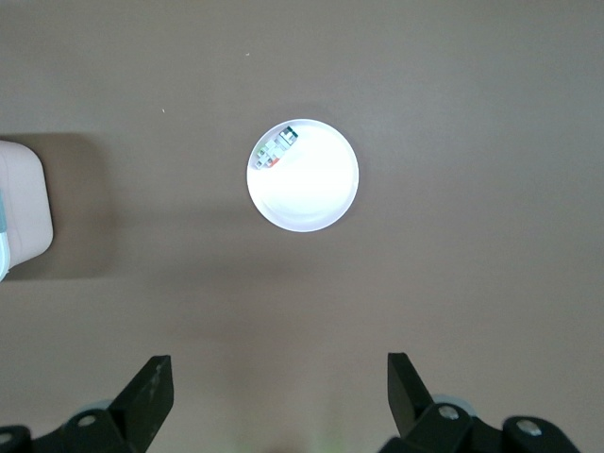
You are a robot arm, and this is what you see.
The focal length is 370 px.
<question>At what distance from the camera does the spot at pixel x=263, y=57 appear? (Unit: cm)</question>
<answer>It's 58.6 centimetres away.</answer>
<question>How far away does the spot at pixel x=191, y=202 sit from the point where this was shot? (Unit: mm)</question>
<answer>That's 632 millimetres.</answer>
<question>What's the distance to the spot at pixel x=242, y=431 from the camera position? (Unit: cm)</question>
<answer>Approximately 71.1 centimetres.</answer>
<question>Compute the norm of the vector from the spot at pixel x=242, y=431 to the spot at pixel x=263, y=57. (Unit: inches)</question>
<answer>Roughly 27.1 inches.</answer>
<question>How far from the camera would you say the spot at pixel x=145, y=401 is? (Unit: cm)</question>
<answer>I'd estimate 12.4 centimetres.</answer>
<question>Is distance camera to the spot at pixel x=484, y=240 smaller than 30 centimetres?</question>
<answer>No</answer>
